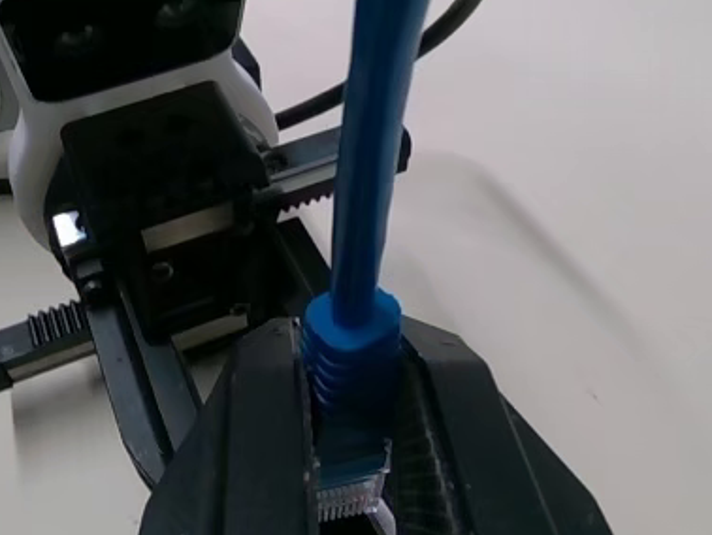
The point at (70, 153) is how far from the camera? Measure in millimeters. That's 139 mm.
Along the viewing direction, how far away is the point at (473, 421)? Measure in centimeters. Its depth is about 7.3 cm.
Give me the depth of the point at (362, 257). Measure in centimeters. 7.6 cm from the camera.
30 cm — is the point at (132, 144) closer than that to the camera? Yes.
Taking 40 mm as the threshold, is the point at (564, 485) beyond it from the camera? Yes.
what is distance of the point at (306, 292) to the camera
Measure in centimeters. Looks like 15.1 cm.
